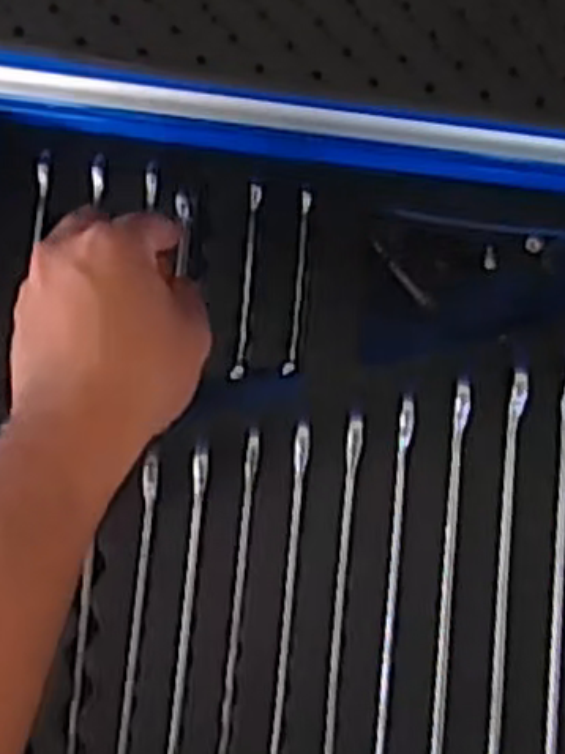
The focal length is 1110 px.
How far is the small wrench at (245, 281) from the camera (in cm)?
57.7
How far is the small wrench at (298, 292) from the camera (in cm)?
58.0
